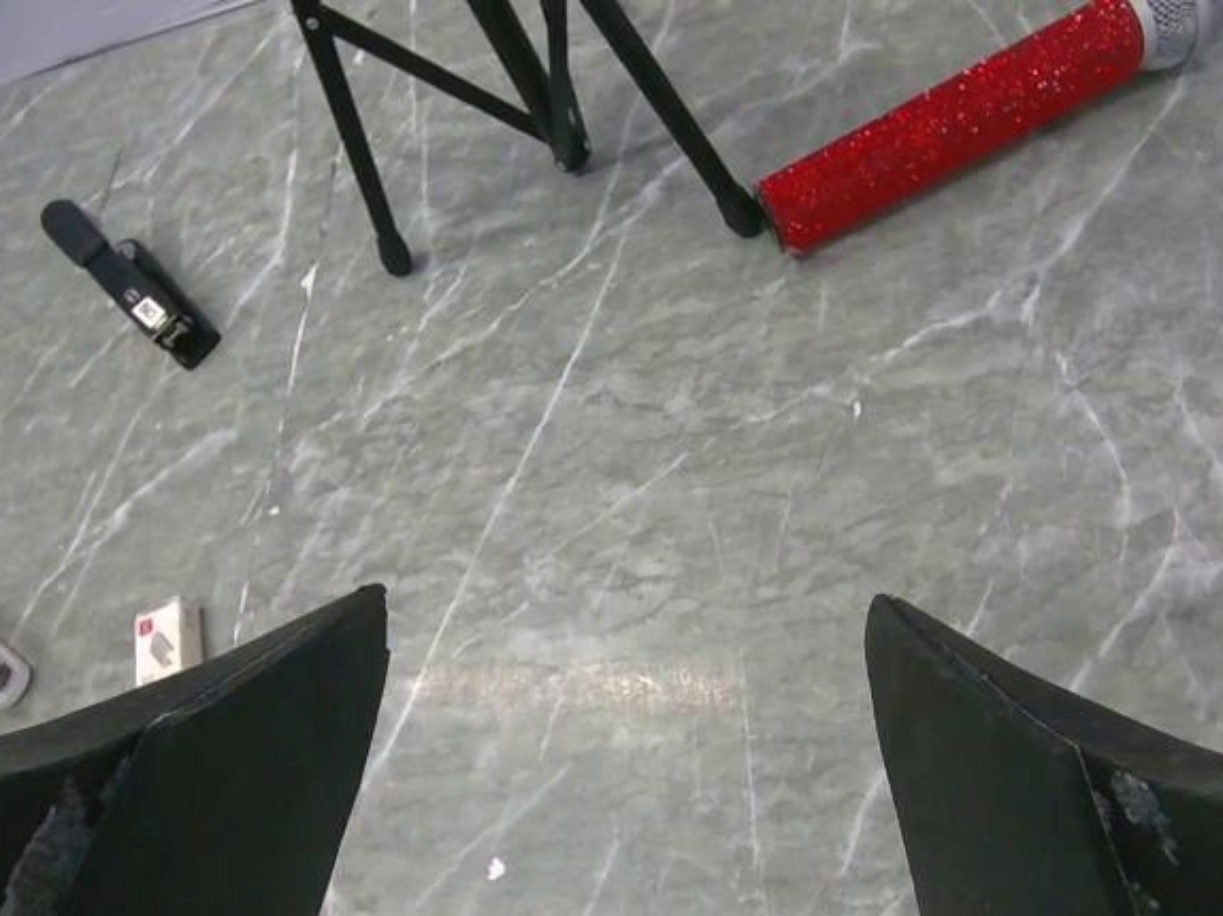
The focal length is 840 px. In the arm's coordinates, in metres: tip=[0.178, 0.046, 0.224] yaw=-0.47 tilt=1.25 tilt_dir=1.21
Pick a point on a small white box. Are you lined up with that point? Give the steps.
Small white box: pixel (165, 629)
Going straight down, the gripper lands at: (818, 730)
Offset right in the image: about -0.351 m
Offset up in the image: about 0.062 m
Image right, in the arm's axes = (cos(yaw), sin(yaw)) = (cos(-0.47), sin(-0.47)) = (0.892, -0.453)
Image up, in the arm's axes = (-sin(yaw), cos(yaw)) = (0.453, 0.892)
Move = offset right * image right + offset up * image up = -0.351 * (0.892, -0.453) + 0.062 * (0.453, 0.892) = (-0.285, 0.214) m
Target = tip + move = (0.178, 0.046) + (-0.285, 0.214) = (-0.107, 0.260) m
Length of the move = sqrt((-0.285)^2 + 0.214^2) = 0.356 m
Lined up (within 0.02 m)? 0.356 >= 0.02, so no
